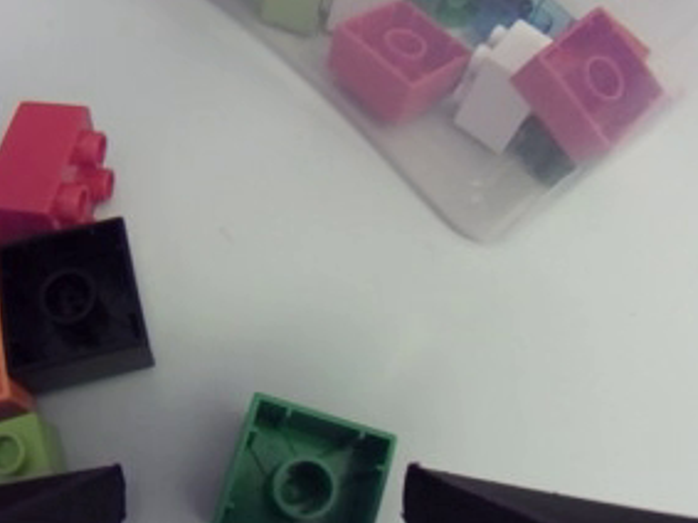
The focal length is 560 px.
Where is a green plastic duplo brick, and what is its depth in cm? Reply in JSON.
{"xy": [307, 472], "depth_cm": 11.3}
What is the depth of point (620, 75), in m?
0.080
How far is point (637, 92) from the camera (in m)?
0.080
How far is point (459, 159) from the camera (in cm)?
13.5
